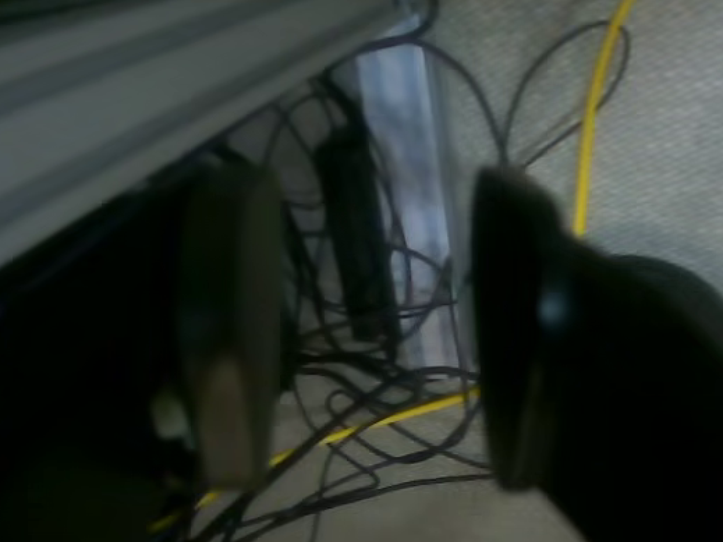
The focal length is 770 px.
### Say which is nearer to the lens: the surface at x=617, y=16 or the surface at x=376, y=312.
The surface at x=617, y=16.

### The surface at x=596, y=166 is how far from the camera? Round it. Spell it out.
Sixty centimetres.

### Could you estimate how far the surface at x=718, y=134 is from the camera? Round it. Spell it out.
Fifty-five centimetres.

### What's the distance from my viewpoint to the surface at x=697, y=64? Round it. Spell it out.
Fifty-four centimetres.

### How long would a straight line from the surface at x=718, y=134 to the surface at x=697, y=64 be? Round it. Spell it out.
Five centimetres.

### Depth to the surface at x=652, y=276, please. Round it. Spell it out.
Sixty-one centimetres.

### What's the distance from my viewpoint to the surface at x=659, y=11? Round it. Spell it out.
Fifty-three centimetres.

